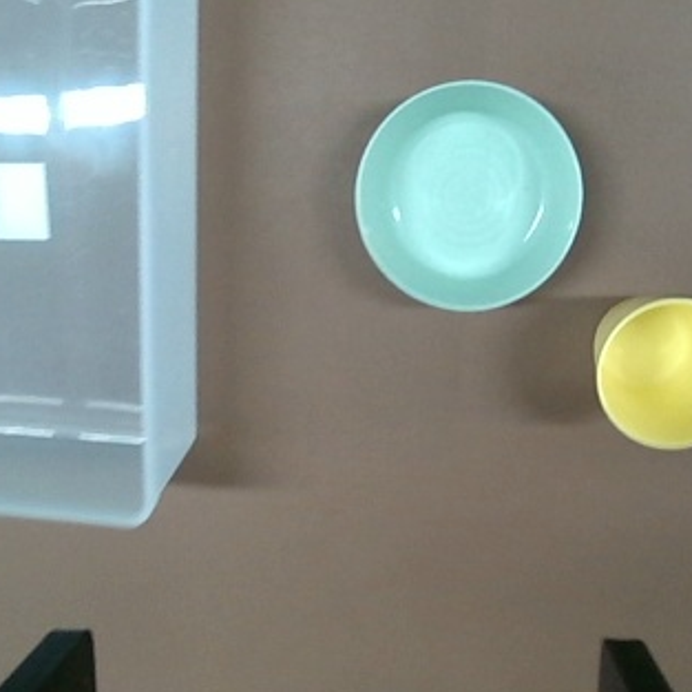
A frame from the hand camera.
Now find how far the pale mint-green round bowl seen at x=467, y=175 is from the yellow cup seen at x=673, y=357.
They're about 15.9 centimetres apart.

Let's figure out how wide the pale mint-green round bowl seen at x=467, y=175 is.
Around 12.1 centimetres across.

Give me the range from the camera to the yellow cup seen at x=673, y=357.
That's 49.9 centimetres.

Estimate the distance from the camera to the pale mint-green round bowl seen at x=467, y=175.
It's about 49.4 centimetres away.

